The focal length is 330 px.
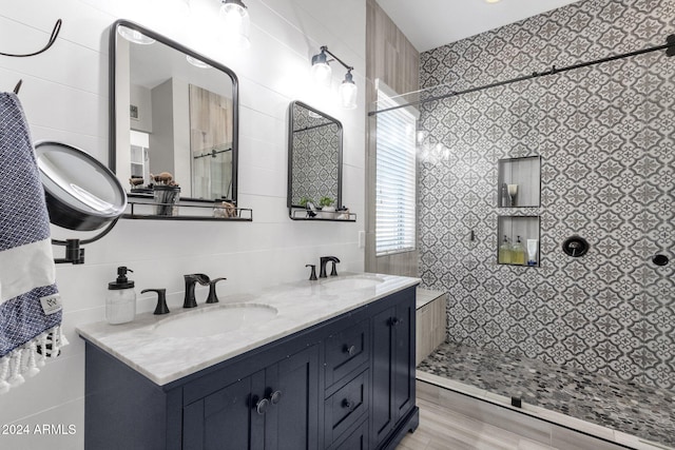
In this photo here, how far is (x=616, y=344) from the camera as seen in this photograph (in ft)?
7.62

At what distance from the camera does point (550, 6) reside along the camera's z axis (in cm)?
264

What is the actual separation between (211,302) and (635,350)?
2.77 meters

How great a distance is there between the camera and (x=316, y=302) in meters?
1.30

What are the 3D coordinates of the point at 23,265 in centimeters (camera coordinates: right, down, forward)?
(-56, 7, 59)

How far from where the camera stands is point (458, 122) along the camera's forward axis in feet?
8.78

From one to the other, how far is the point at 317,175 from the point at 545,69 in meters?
2.22

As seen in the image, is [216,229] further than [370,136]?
No

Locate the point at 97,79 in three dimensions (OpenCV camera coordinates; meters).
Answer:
(-0.75, -0.46, 1.03)

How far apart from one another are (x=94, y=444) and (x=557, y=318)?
2806 millimetres

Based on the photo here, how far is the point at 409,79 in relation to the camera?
3117 millimetres

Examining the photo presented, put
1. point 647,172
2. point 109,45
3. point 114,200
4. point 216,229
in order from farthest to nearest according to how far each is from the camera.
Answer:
1. point 647,172
2. point 216,229
3. point 109,45
4. point 114,200

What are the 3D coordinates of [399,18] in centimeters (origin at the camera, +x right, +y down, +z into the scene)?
(52, -175, 279)

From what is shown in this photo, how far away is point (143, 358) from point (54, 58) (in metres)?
0.89

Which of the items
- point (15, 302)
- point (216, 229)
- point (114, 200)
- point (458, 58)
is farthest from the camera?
point (458, 58)

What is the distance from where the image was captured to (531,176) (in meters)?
2.54

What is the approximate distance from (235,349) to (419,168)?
2368mm

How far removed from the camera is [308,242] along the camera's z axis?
1883mm

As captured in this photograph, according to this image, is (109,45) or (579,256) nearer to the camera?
(109,45)

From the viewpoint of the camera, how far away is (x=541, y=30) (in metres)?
2.73

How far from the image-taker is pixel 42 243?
61 cm

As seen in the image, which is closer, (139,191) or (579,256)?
(139,191)

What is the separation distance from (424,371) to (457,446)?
605 millimetres
